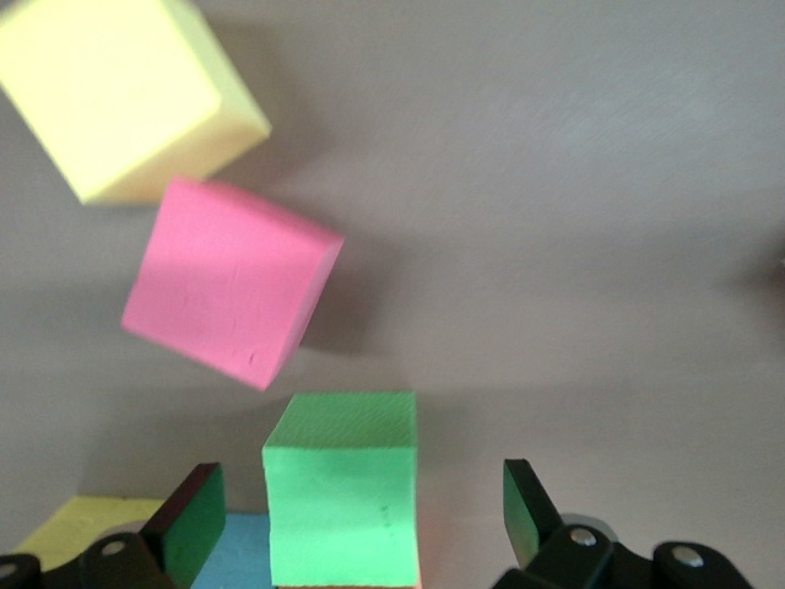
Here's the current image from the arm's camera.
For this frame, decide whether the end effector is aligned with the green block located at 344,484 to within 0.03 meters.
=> Yes
